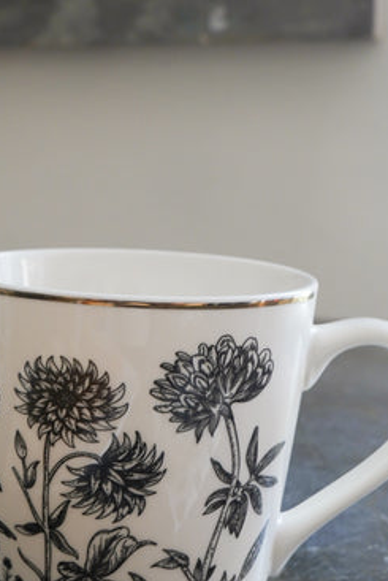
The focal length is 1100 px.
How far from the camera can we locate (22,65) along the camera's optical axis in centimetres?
193

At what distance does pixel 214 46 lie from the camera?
186 centimetres

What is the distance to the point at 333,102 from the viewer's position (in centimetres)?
187

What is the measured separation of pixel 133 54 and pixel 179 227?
0.31 meters

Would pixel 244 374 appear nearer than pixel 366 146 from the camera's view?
Yes

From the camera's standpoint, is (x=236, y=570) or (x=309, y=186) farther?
(x=309, y=186)

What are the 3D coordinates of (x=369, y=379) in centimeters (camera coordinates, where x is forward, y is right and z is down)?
(87, 14, 7)

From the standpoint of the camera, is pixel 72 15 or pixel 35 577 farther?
pixel 72 15

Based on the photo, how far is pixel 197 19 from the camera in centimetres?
181

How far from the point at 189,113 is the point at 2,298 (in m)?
1.54

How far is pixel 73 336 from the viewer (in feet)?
1.28

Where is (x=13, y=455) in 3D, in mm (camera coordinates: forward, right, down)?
(405, -67, 62)

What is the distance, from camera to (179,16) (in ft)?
5.96

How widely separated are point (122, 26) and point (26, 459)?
59.9 inches

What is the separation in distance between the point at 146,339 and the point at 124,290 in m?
0.16

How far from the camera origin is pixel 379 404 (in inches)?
31.2

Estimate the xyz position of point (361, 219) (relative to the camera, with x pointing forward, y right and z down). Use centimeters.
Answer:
(189, 29, -12)

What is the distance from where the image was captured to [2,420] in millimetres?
408

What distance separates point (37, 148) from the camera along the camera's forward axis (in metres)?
1.97

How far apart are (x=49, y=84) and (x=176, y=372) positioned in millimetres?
1615

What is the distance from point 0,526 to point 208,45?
4.90 feet
